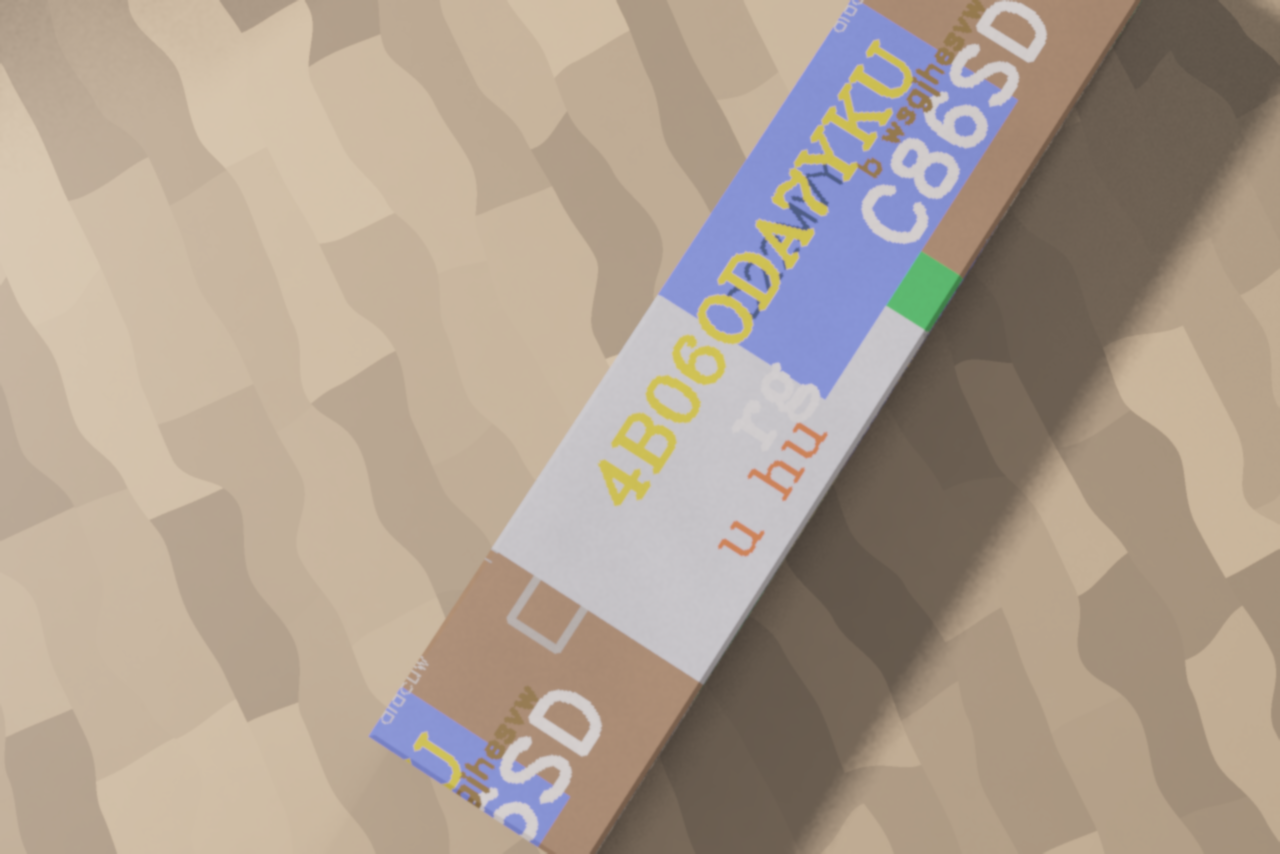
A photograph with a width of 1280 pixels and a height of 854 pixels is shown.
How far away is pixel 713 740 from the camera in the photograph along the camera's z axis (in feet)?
1.65

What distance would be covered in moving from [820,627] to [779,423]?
5.7 cm

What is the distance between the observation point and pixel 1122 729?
504 millimetres

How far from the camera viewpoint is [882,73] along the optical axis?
471 millimetres

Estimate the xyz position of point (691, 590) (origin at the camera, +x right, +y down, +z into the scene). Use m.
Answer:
(0.008, 0.026, 0.459)

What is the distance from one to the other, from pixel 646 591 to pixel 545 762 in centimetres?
3.2

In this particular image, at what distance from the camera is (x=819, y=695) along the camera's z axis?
504 mm

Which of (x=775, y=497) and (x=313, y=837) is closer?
(x=775, y=497)

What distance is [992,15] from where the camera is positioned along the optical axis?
47.3cm

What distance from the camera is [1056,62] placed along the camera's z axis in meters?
0.47

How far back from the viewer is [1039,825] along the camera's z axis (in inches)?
19.74

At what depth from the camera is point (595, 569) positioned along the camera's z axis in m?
0.46

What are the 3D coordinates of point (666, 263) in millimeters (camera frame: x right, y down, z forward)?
(5, -30, 515)

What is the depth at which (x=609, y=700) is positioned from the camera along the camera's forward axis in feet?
1.50

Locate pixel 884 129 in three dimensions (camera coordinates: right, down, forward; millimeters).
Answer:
(40, -49, 470)

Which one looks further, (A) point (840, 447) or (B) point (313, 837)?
(B) point (313, 837)

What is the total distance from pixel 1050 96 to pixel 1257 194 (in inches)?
2.58

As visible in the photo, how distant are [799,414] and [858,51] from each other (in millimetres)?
62

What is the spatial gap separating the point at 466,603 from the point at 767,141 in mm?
91

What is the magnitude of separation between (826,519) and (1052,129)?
8.4cm

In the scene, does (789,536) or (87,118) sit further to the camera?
(87,118)
